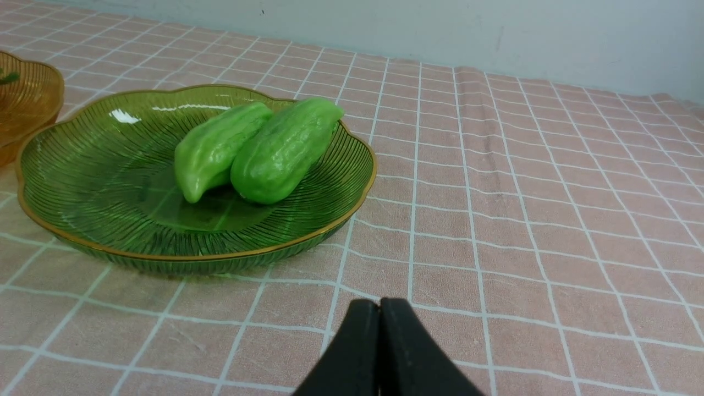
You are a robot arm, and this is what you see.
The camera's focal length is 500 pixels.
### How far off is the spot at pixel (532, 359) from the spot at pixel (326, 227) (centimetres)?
15.0 cm

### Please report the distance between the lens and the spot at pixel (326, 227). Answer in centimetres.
32.3 cm

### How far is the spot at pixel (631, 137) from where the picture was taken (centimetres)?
60.4 cm

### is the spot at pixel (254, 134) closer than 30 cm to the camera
Nope

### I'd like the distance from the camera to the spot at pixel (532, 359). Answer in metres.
0.303 m

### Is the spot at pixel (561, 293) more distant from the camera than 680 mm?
Nope

